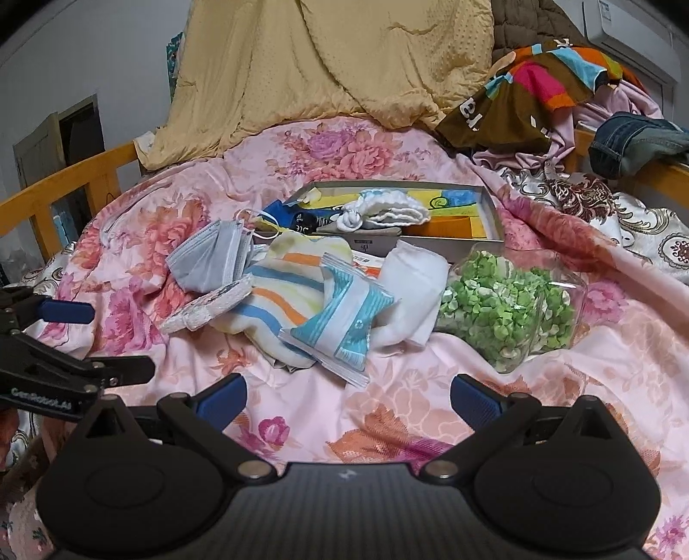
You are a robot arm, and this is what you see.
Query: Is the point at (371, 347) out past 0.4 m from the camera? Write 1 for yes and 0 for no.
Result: 0
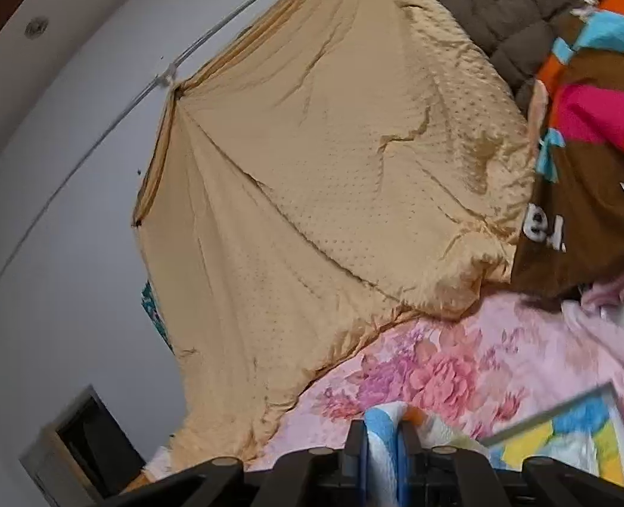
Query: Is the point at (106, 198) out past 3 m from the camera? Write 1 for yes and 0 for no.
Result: 0
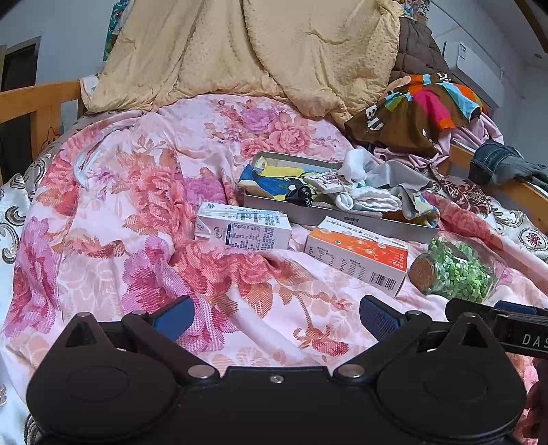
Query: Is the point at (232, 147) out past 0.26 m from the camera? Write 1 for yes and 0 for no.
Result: 1
